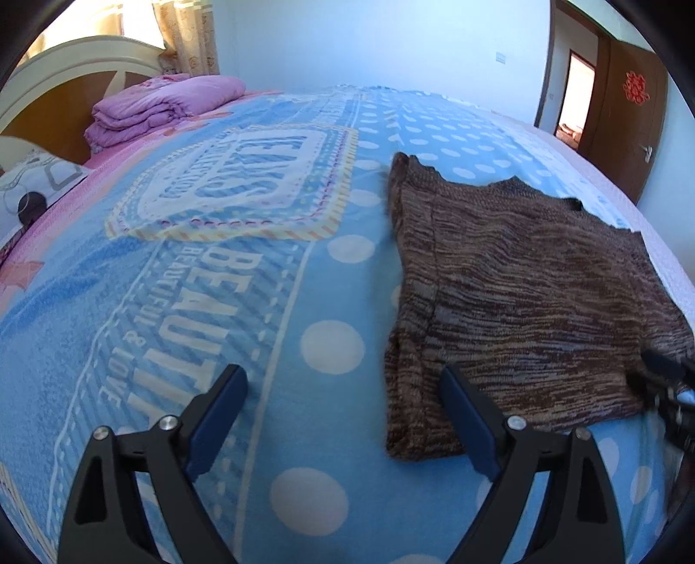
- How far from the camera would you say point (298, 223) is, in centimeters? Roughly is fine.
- Approximately 19cm
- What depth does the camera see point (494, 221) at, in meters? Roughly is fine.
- Approximately 0.20m
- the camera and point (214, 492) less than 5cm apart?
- No
